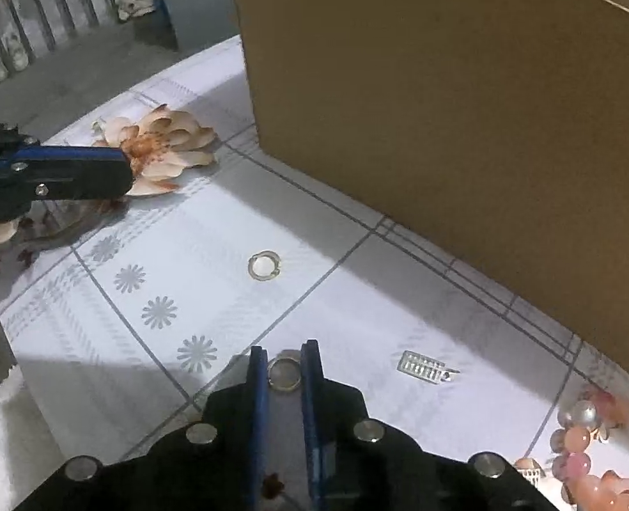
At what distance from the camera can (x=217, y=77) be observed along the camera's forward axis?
25.2 centimetres

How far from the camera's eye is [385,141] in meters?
0.14

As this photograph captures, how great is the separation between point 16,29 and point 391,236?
240.2cm

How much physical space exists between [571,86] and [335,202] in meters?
0.12

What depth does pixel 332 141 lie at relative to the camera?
156mm

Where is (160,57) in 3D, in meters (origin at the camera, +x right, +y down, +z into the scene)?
(-0.609, -0.809, 1.362)

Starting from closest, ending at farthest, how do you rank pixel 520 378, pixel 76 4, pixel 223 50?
pixel 520 378
pixel 223 50
pixel 76 4

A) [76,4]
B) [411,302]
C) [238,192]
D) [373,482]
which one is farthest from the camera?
[76,4]

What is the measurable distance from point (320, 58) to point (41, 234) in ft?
0.53

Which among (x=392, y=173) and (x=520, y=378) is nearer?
(x=520, y=378)

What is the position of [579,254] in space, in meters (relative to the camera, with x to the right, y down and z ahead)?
(0.085, -0.001, 0.106)

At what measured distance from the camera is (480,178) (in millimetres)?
117

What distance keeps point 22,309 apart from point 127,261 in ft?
0.19

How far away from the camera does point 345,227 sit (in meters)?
0.17

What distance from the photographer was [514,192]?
111mm

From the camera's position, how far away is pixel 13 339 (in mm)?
134

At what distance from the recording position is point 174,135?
0.693ft

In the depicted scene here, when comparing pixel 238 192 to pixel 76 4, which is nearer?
pixel 238 192

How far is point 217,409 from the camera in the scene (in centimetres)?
8.7

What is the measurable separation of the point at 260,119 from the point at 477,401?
0.498ft

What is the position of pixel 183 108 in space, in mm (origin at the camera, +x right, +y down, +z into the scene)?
(-82, -95, 229)

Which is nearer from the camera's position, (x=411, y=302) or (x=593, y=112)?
(x=593, y=112)

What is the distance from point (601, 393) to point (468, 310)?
65 mm
